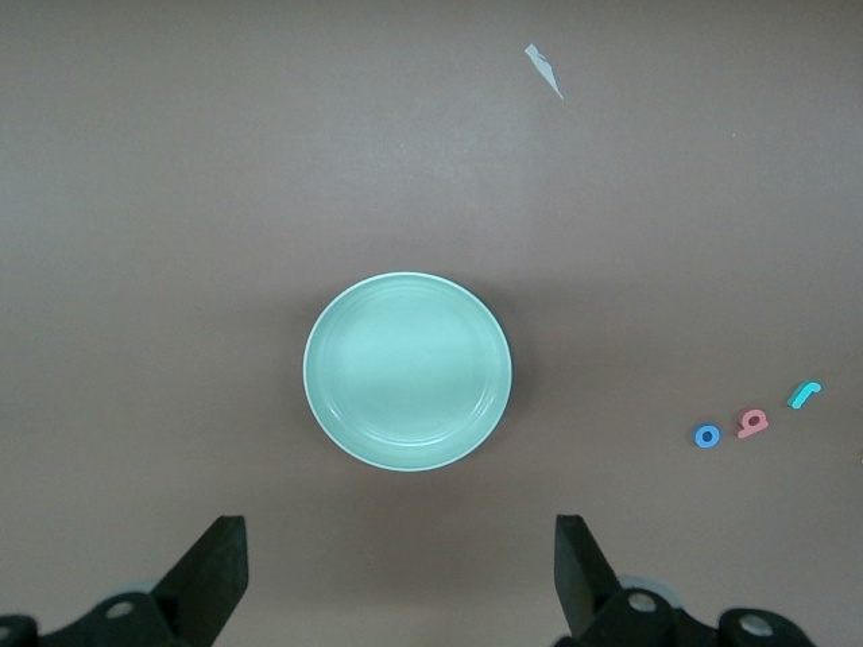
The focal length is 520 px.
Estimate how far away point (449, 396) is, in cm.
52.2
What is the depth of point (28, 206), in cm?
48.7
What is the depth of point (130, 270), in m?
0.500
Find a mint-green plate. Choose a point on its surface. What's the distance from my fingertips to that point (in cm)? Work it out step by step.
Where the fingertips would meet: at (402, 526), depth ≈ 16.4 cm
Mint-green plate: at (406, 364), depth ≈ 51.6 cm
Forward = object depth − fingertip depth = 51.6 − 16.4 = 35.2 cm
Right of the fingertips ≈ -1.8 cm
Down from the fingertips ≈ -2.8 cm
Distance = √(forward² + right² + down²) = √(35.2² + (-1.8)² + (-2.8)²) = 35.4 cm
